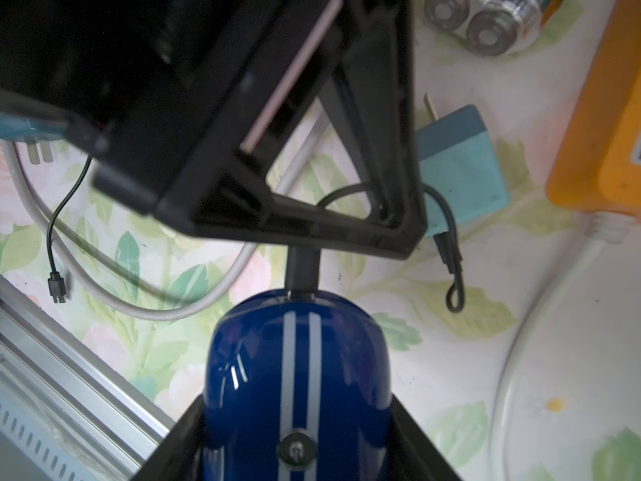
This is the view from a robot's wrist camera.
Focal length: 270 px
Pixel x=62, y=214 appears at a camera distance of 19.2cm.
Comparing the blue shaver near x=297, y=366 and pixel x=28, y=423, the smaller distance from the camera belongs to the blue shaver near x=297, y=366.
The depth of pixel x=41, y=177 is 19.3cm.
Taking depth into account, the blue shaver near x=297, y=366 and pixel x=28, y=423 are 32.6cm apart.
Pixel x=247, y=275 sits 17.6cm from the camera.
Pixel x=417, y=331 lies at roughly 16.4cm from the camera.
